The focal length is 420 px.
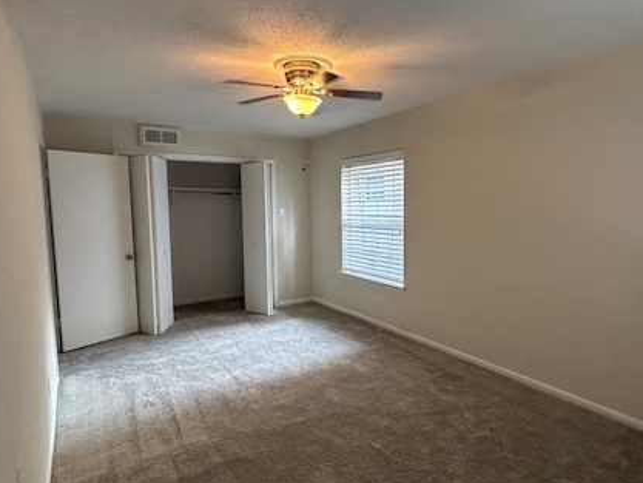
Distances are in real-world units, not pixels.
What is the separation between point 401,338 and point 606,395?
2.01 metres

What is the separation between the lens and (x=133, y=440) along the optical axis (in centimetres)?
267

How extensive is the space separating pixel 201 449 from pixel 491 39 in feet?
9.67

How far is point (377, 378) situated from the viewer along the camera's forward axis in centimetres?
344

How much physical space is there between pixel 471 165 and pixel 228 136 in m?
3.16

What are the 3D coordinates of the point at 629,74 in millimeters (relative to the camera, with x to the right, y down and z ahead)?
(1931, -1036, 2493)

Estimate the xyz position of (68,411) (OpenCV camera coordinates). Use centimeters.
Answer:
(-177, 120, 307)

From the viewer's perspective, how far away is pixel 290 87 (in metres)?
2.89

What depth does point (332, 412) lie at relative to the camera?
2.91 m

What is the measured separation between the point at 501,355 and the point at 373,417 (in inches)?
52.4

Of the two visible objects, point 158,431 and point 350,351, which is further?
point 350,351

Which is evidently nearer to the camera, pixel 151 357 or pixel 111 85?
pixel 111 85

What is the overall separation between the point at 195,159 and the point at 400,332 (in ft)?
10.5

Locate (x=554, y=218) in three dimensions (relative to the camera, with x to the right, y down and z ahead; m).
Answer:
(1.71, -0.17, 2.96)

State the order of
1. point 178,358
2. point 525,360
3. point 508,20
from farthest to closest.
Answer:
point 178,358, point 525,360, point 508,20

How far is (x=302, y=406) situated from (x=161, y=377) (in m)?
1.34

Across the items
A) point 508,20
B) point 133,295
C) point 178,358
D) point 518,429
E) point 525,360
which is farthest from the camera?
point 133,295

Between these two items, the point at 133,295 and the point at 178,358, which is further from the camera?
the point at 133,295

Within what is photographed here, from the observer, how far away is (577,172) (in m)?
2.80

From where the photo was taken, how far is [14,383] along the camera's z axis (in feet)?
5.23

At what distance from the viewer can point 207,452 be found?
2.51m

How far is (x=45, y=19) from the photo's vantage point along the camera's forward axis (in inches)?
85.6

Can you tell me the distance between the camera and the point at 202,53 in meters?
2.59
